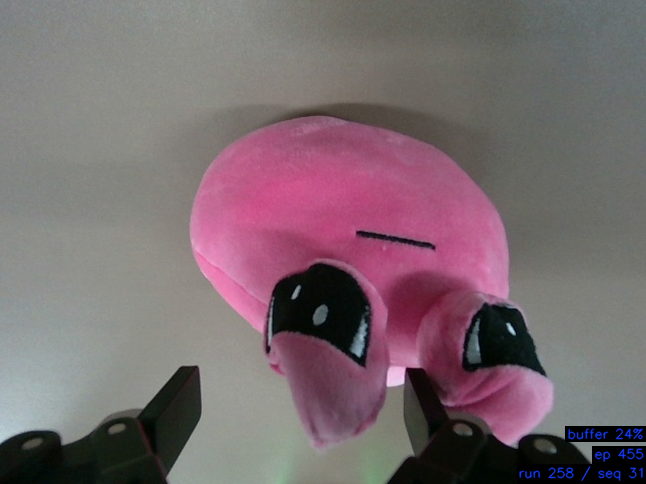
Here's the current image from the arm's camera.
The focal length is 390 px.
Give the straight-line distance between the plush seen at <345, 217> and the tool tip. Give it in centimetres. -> 7.7
